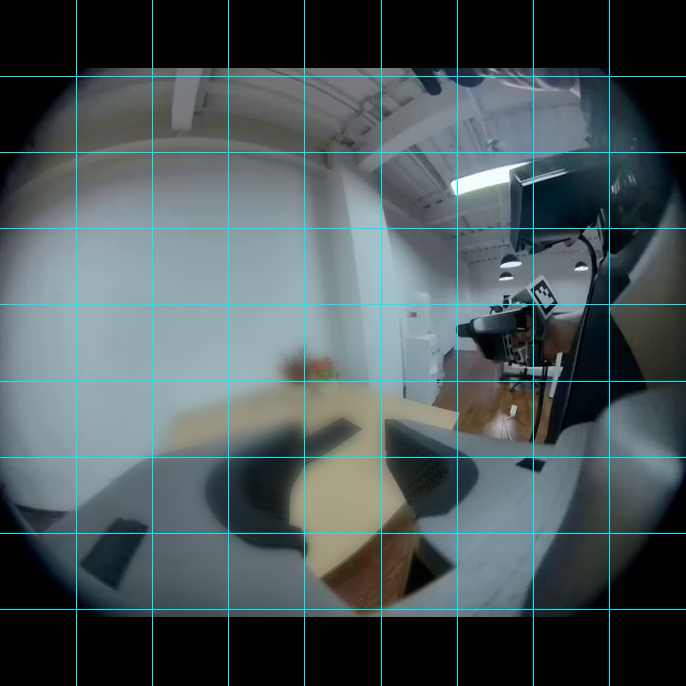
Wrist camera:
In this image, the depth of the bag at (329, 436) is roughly 51.4cm.
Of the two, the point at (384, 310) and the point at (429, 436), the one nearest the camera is the point at (429, 436).
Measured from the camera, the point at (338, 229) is 122.4cm away.
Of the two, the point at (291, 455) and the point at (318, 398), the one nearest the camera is the point at (291, 455).
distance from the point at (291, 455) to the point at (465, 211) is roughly 390.1cm
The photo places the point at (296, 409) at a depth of 73.3cm.
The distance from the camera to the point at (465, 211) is 208.3cm.
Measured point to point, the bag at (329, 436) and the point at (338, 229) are 146.3cm apart.
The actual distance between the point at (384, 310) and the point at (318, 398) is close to 97.4cm.
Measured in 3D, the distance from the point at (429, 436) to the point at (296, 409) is 75.8cm.
